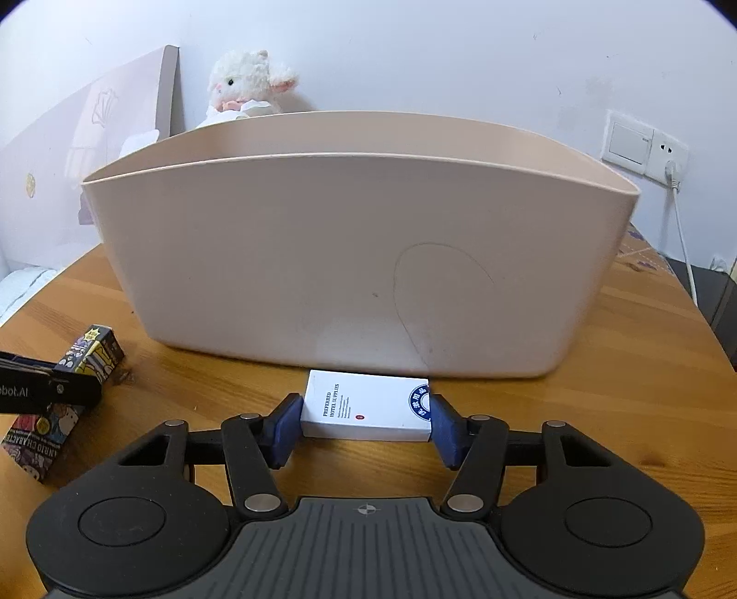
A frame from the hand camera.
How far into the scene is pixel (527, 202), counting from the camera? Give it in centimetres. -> Around 10.2 cm
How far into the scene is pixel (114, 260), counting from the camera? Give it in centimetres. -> Around 14.0 cm
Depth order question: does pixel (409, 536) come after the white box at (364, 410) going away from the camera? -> No
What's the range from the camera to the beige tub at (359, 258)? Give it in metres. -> Around 0.123 m
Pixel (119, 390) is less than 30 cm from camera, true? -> Yes
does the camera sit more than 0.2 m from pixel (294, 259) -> No
